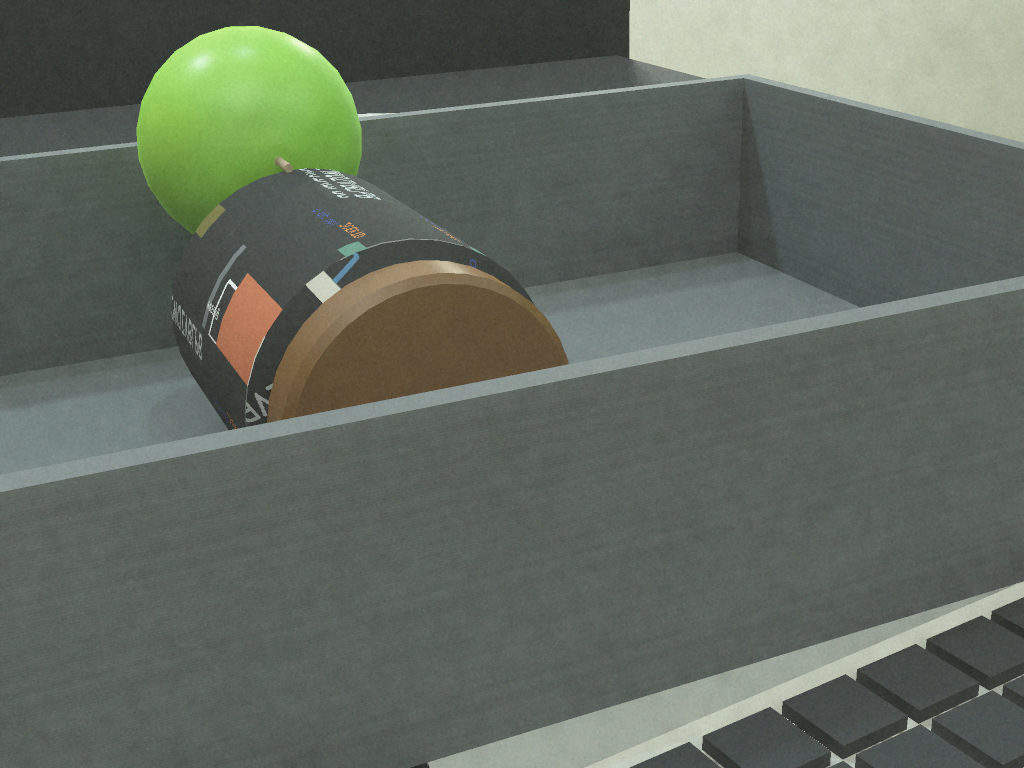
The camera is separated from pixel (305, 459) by 23.5 cm.
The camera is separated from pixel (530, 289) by 53.2 cm.
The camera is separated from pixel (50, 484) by 21.7 cm.
